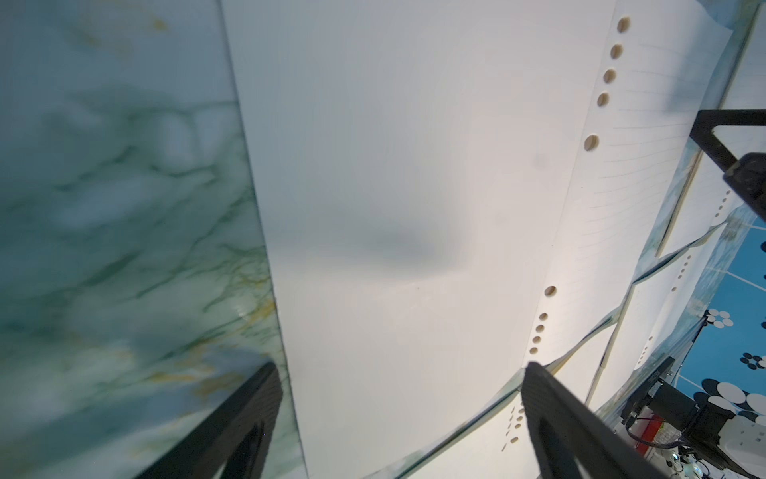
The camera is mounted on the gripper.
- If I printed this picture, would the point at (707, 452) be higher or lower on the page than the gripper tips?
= lower
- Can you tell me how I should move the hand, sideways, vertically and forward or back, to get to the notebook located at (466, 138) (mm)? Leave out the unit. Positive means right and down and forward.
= [+27, -70, +41]
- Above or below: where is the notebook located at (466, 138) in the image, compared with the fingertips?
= above
